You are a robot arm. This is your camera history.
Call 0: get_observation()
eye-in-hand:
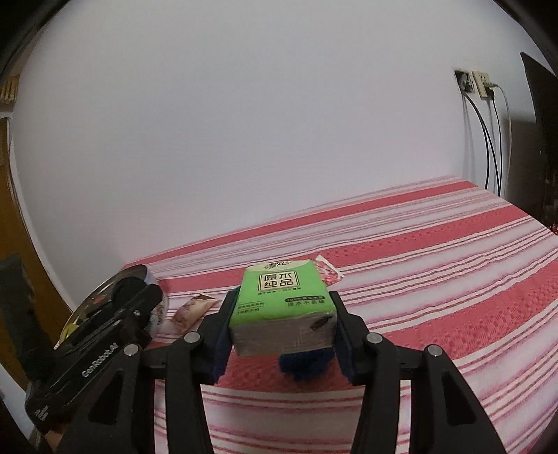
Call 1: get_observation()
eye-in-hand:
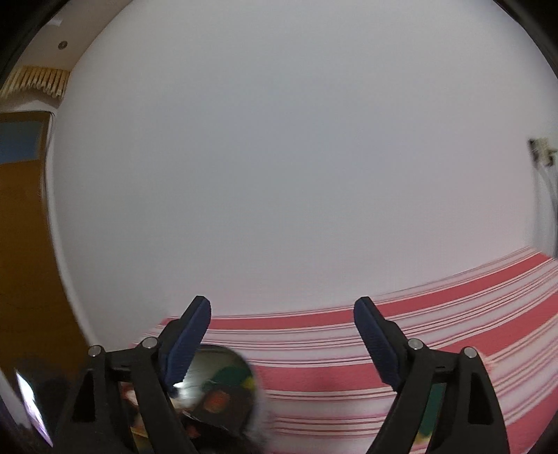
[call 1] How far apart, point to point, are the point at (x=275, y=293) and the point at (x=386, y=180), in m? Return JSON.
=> {"result_m": 0.334}
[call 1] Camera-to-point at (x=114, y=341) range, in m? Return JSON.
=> {"result_m": 0.792}
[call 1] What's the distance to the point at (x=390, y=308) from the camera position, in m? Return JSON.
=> {"result_m": 0.382}
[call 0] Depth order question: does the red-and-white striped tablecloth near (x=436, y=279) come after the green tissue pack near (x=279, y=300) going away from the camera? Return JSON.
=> {"result": true}
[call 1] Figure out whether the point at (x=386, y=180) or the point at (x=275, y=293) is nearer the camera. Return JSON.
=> {"result": "point at (x=386, y=180)"}
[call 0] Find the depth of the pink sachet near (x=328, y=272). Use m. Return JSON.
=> {"result_m": 0.267}
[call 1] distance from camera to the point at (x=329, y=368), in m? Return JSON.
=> {"result_m": 0.284}
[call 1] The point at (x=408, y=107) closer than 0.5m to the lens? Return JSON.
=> {"result": true}
